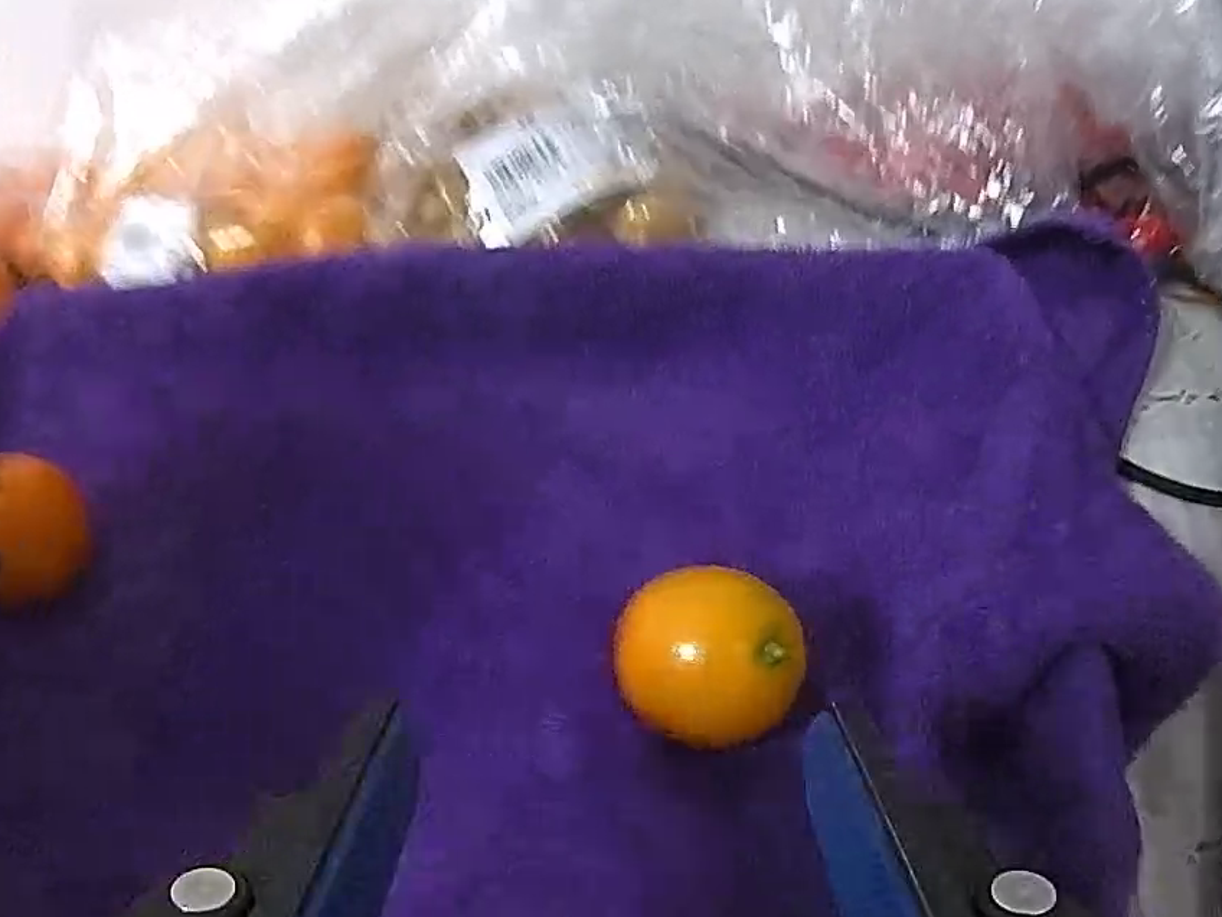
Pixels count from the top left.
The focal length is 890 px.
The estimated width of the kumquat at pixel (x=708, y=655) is 0.034 m.
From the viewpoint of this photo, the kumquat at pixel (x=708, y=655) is 0.149 m away.
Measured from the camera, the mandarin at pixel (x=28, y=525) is 0.199 m away.
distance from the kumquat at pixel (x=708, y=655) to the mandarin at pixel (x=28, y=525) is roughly 0.180 m
